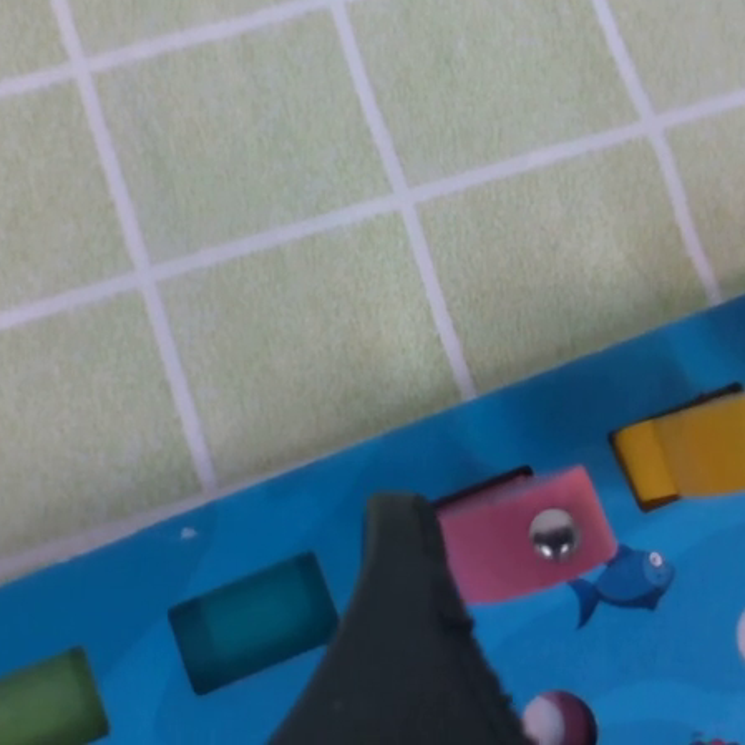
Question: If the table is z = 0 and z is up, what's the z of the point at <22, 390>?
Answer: 0 mm.

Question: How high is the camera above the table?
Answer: 176 mm.

